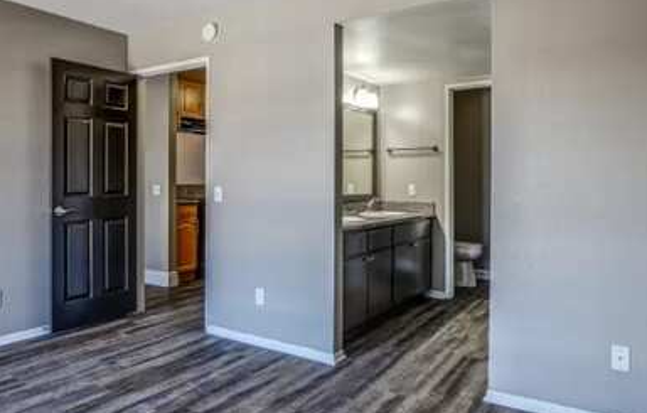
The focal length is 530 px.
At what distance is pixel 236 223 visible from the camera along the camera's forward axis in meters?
3.91

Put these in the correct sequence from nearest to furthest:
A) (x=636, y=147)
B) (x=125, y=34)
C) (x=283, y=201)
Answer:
1. (x=636, y=147)
2. (x=283, y=201)
3. (x=125, y=34)

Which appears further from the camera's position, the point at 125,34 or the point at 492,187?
the point at 125,34

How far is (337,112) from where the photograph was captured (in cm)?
348

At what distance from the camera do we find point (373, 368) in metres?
3.54

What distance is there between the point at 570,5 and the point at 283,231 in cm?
209

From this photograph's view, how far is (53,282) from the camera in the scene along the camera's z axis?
3.82m

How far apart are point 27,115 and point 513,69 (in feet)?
10.7

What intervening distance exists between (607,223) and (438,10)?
156 centimetres

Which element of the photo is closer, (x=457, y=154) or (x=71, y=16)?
(x=71, y=16)

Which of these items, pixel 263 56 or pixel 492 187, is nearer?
pixel 492 187

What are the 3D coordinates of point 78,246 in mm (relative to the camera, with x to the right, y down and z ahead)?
(-1933, 324, 3983)

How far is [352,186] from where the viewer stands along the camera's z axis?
5812 millimetres

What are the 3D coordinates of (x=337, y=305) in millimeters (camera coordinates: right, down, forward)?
(75, 649, 3609)

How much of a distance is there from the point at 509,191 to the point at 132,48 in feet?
10.7

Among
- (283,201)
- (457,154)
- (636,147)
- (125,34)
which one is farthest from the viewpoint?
(457,154)

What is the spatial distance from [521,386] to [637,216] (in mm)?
1019

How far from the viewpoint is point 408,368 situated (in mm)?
3576

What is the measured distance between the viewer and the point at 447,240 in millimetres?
5668

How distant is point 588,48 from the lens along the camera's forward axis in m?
2.76

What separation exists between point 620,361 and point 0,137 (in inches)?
154

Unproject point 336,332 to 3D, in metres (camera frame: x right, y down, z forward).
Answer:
(0.06, 0.82, 3.59)

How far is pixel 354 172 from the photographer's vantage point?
5828 mm
